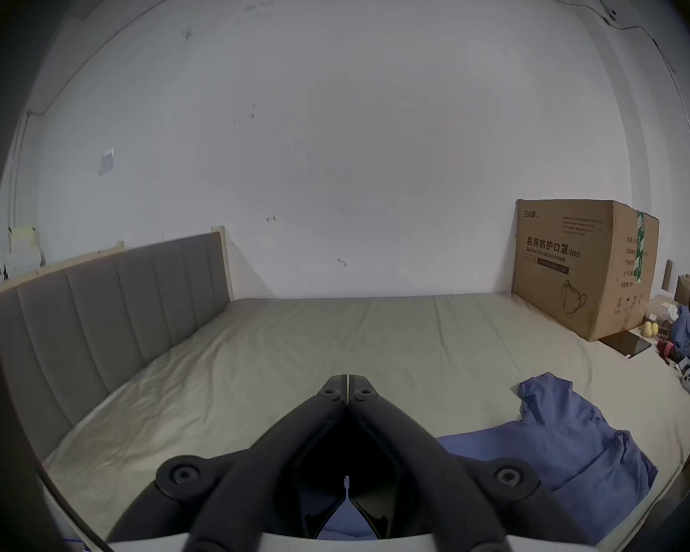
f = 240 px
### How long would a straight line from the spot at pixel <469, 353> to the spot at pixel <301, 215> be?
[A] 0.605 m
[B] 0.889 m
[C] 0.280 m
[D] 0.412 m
B

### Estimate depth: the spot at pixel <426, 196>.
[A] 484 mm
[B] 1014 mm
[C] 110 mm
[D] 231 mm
B

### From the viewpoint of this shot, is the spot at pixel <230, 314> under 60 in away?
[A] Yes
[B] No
A

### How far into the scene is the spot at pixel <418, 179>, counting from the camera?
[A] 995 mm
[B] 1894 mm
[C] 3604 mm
A

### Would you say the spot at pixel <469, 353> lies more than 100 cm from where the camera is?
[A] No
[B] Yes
A

